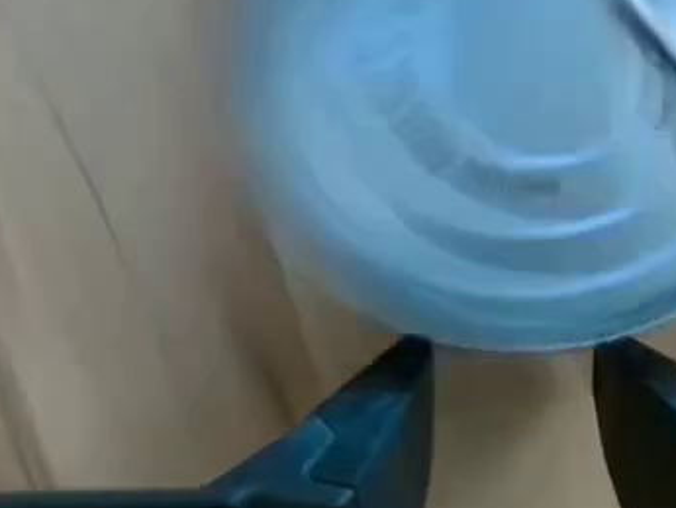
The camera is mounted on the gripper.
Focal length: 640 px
Query: Please report the distance between the lens and the spot at pixel (48,195). Give it in inches. No need to be exact. Digits only.
Result: 5
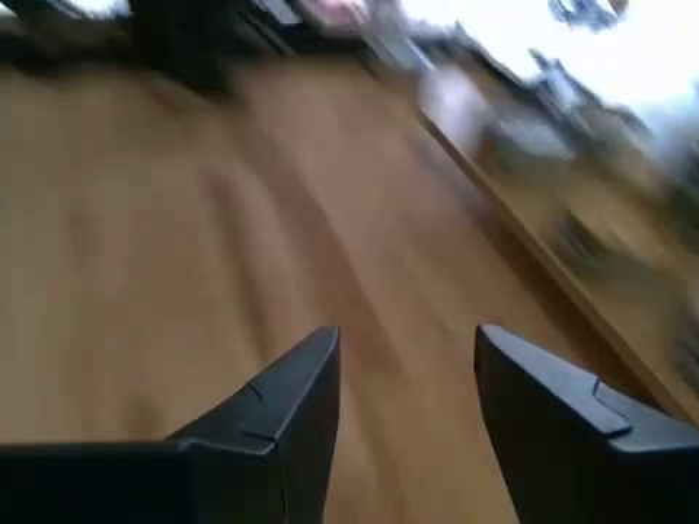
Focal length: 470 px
Query: Please report the distance between the lens and the spot at pixel (29,195). Give it in inches. No need to be exact. Digits only.
Result: 15
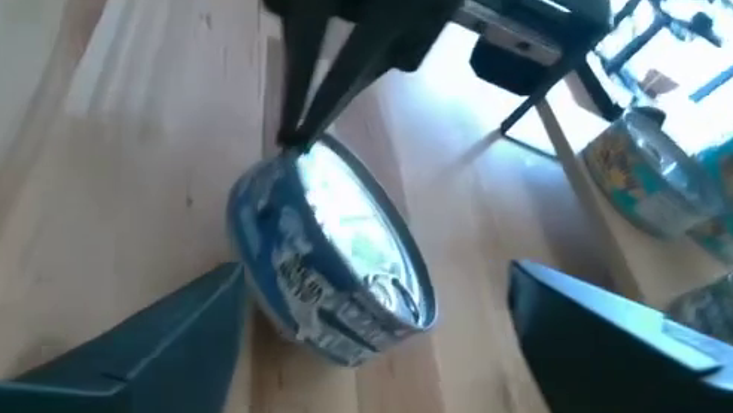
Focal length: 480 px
Query: Please report the distance between the lens and the spot at pixel (367,30). Give it in inches. No need to be exact. Digits only.
Result: 6
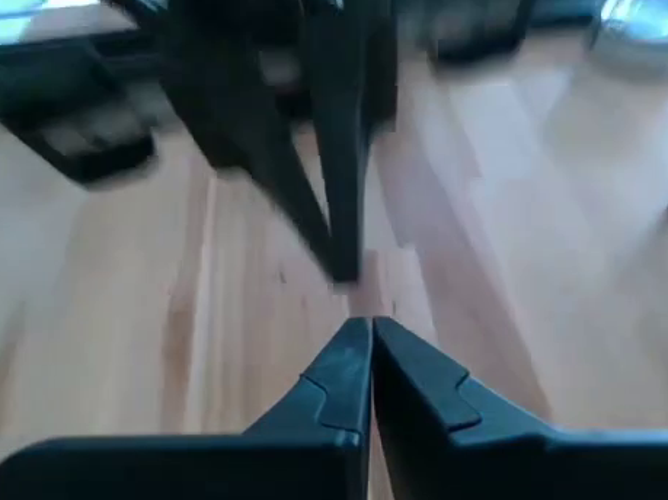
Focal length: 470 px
Query: Please report the distance between the lens and the spot at pixel (106,162). Give it in inches. No need to be exact. Digits only.
Result: 7
